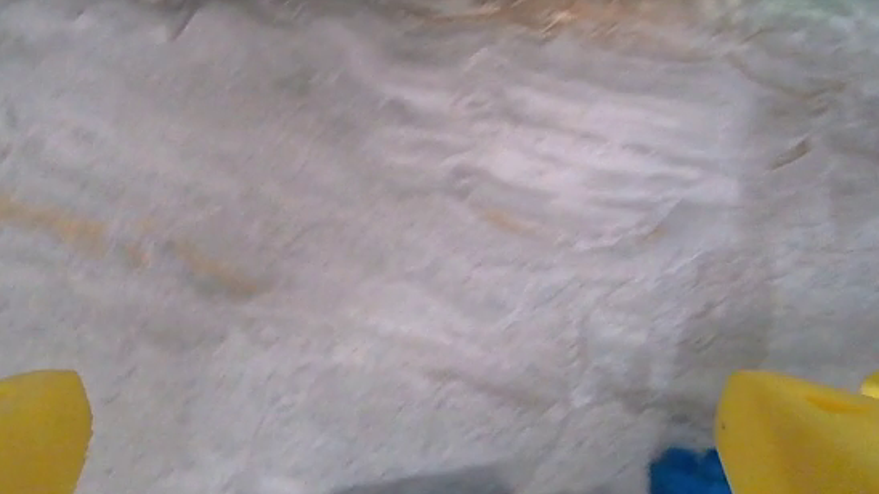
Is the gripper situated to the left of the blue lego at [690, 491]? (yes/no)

yes

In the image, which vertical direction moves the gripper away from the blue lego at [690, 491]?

up

